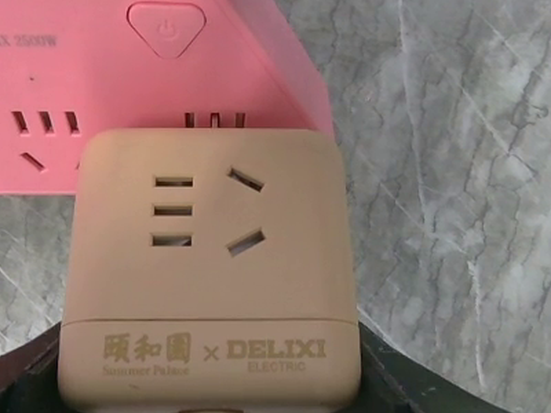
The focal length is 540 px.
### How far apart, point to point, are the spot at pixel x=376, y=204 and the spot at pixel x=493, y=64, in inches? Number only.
2.5

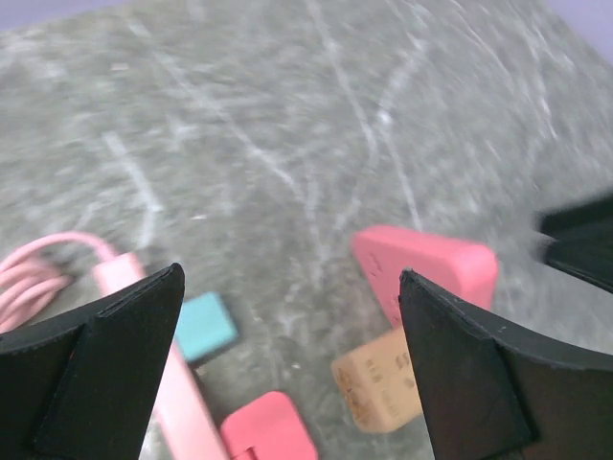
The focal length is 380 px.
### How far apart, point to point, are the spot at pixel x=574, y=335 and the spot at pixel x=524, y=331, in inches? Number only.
13.5

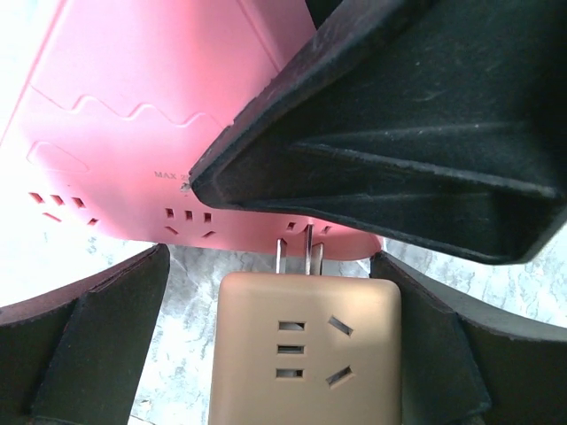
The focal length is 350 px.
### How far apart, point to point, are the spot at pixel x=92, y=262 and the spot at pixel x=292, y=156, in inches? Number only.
5.8

